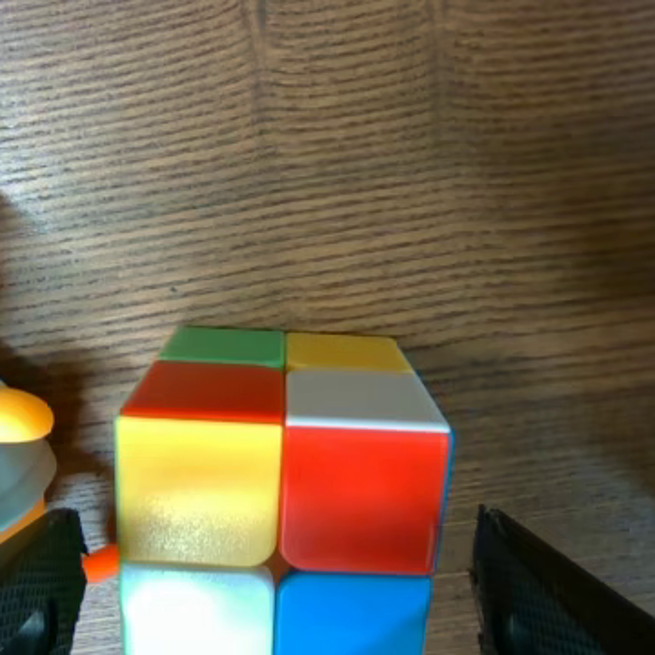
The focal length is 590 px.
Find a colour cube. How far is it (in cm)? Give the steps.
Pixel: (282, 430)
Edge pixels: (117, 491), (444, 491)
Apparent size = 444 − 117 = 327 px
True size ≈ 4.9 cm
Distance from the camera = focal length × true size / apparent size = 590 × 4.9 / 327 = 8.8 cm
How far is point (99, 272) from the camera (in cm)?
13.2
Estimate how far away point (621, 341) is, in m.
0.13
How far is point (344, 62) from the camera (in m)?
0.12
